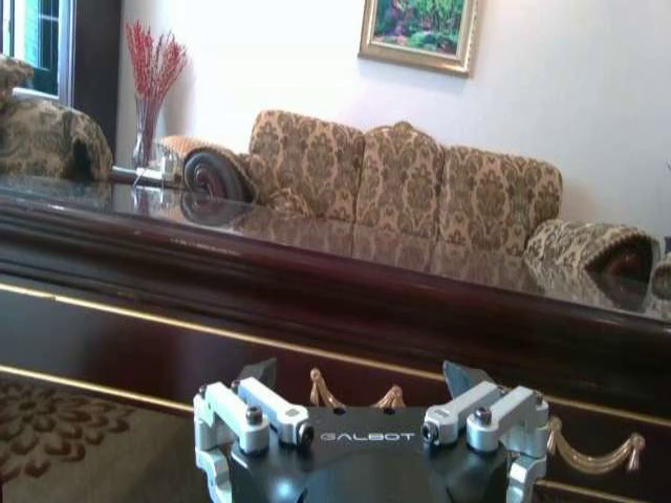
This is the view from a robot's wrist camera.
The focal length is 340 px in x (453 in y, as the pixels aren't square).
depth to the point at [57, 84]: 226cm.
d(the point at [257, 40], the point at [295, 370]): 251cm.
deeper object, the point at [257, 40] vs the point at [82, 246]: The point at [257, 40].
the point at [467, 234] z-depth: 214cm.
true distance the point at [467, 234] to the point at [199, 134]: 202cm.
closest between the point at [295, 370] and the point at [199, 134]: The point at [295, 370].
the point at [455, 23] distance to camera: 243cm.
